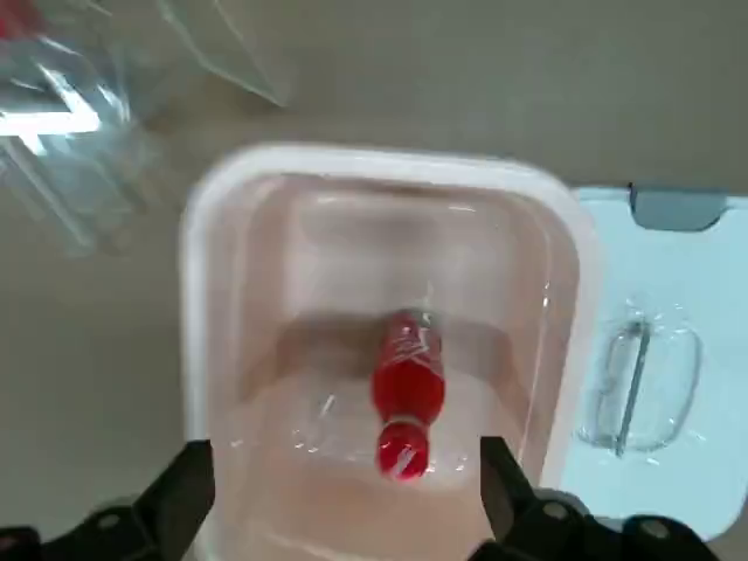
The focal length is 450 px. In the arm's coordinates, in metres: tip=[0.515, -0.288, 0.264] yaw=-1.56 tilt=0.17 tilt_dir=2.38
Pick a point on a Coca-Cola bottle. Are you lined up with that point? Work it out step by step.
Coca-Cola bottle: pixel (410, 380)
Going straight down, the gripper lands at: (400, 278)
Gap right in the picture ≈ 0.016 m
Gap up in the picture ≈ -0.039 m
Picture right, in the arm's axes = (cos(yaw), sin(yaw)) = (cos(-1.56), sin(-1.56)) = (0.011, -1.000)
Picture up, in the arm's axes = (-sin(yaw), cos(yaw)) = (1.000, 0.011)
Move = gap right · picture right + gap up · picture up = 0.016 · (0.011, -1.000) + (-0.039) · (1.000, 0.011) = (-0.039, -0.016) m
Target = tip + move = (0.515, -0.288) + (-0.039, -0.016) = (0.476, -0.304) m
Distance to move = √((-0.039)² + (-0.016)²) = 0.042 m
Lined up (within 0.02 m)? 0.042 ≥ 0.02, so no
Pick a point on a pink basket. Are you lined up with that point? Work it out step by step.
Pink basket: pixel (386, 160)
Going straight down, the gripper lands at: (400, 278)
Gap right in the picture ≈ 0.002 m
Gap up in the picture ≈ 0.096 m
Picture right, in the arm's axes = (cos(yaw), sin(yaw)) = (cos(-1.56), sin(-1.56)) = (0.011, -1.000)
Picture up, in the arm's axes = (-sin(yaw), cos(yaw)) = (1.000, 0.011)
Move = gap right · picture right + gap up · picture up = 0.002 · (0.011, -1.000) + 0.096 · (1.000, 0.011) = (0.096, -0.001) m
Target = tip + move = (0.515, -0.288) + (0.096, -0.001) = (0.611, -0.289) m
Distance to move = √(0.096² + (-0.001)²) = 0.096 m
Lined up (within 0.02 m)? 0.096 ≥ 0.02, so no
